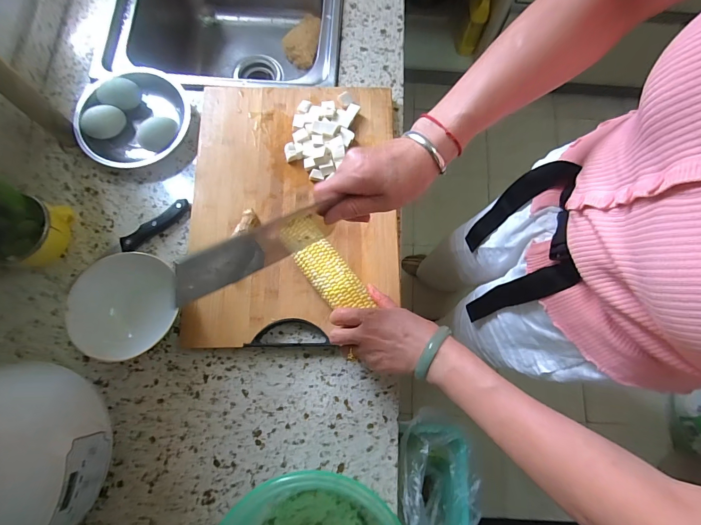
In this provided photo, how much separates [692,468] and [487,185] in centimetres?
118.4

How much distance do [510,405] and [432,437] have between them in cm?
22.0

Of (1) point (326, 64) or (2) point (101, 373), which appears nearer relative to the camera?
(2) point (101, 373)

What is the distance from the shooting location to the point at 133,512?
1.431 feet

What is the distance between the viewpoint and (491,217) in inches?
21.17

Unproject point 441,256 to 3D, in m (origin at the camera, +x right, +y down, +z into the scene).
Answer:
(0.264, -0.017, 1.029)

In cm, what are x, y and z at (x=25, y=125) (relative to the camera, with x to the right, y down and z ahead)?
(-49.3, -20.9, 53.8)

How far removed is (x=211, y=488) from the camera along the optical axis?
1.457 ft

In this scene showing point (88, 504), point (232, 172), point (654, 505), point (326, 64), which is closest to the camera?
point (654, 505)

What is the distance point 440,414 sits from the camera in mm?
529

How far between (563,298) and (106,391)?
1.886ft

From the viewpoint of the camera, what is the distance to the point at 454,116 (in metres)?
0.32

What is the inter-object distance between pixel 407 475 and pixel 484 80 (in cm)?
47.2

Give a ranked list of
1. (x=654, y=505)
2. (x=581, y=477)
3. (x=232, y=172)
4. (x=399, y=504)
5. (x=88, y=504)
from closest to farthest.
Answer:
(x=654, y=505), (x=581, y=477), (x=88, y=504), (x=399, y=504), (x=232, y=172)

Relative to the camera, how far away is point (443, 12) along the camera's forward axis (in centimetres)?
141.0

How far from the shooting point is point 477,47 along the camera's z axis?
54.97 inches

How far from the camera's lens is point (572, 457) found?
0.29m

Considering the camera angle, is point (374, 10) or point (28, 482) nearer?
point (28, 482)

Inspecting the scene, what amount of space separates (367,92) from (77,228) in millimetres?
479

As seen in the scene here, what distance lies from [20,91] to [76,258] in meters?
0.22

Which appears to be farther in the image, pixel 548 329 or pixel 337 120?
pixel 337 120

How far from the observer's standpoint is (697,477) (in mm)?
1190

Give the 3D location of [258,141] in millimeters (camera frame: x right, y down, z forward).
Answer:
(-138, -182, 532)
